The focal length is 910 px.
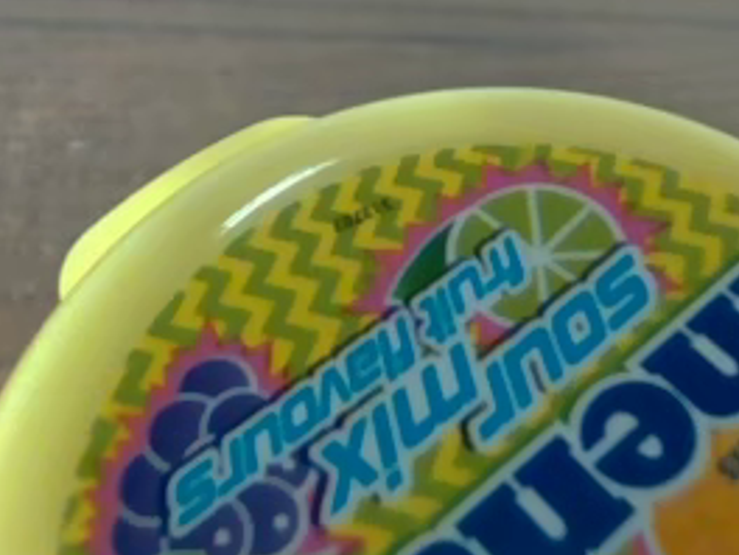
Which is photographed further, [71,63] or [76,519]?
[71,63]

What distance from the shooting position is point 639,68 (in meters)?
0.185

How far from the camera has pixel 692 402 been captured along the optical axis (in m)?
0.064

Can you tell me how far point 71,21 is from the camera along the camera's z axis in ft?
0.623

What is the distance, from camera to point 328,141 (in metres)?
0.079

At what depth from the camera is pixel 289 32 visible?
0.189m

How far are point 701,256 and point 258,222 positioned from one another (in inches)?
1.41

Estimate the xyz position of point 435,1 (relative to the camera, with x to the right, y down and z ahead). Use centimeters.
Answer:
(1.5, -6.0, 19.5)

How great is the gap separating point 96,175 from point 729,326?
0.129 meters

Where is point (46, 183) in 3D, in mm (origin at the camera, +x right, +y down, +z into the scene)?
(-56, -17, 167)

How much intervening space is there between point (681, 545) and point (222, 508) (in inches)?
1.21

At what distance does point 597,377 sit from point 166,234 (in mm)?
36

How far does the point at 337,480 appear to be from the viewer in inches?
2.51

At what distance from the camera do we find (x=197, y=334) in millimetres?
72

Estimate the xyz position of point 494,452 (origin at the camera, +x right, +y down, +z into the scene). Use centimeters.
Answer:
(0.9, 1.2, 6.3)

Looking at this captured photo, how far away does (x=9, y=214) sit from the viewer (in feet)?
0.536

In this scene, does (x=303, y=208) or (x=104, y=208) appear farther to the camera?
(x=104, y=208)

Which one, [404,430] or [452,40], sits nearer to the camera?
[404,430]

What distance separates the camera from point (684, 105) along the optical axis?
0.179m

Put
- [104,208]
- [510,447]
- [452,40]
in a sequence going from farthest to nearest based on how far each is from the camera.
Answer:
[452,40]
[104,208]
[510,447]

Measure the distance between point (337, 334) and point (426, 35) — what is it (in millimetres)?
132

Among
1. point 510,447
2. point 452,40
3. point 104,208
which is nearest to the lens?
point 510,447
